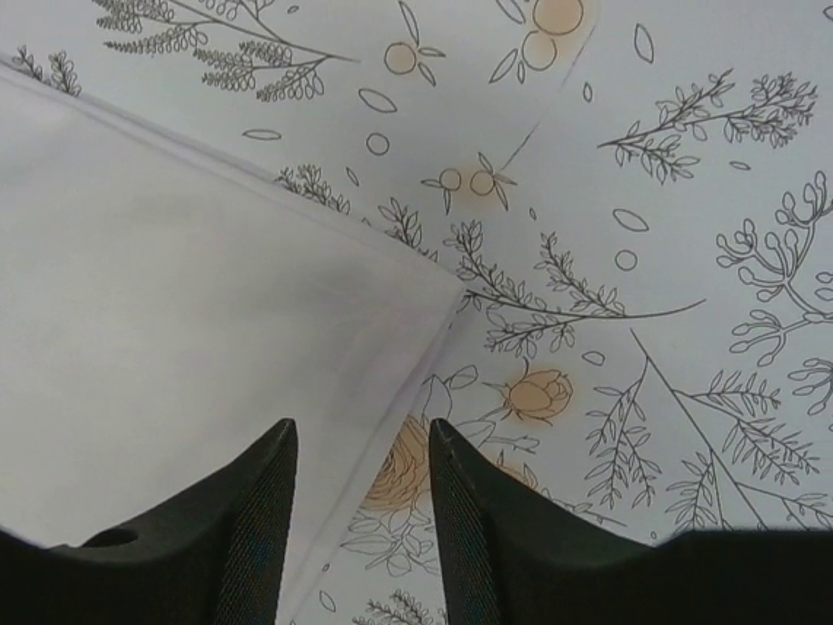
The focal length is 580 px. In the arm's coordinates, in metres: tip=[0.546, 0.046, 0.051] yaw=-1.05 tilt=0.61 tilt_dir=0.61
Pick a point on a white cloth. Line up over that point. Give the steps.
White cloth: pixel (121, 305)
Spot straight below the gripper: (369, 387)
Gap right in the picture ≈ -0.079 m
Gap up in the picture ≈ 0.026 m
Picture right, in the arm's axes = (cos(yaw), sin(yaw)) = (cos(-1.05), sin(-1.05)) = (0.498, -0.867)
Picture up, in the arm's axes = (-sin(yaw), cos(yaw)) = (0.867, 0.498)
Move = gap right * picture right + gap up * picture up = -0.079 * (0.498, -0.867) + 0.026 * (0.867, 0.498) = (-0.017, 0.081) m
Goal = tip + move = (0.546, 0.046) + (-0.017, 0.081) = (0.529, 0.127) m
Length of the move = sqrt((-0.017)^2 + 0.081^2) = 0.083 m
Lined up to begin with (within 0.02 m)? 0.083 >= 0.02, so no
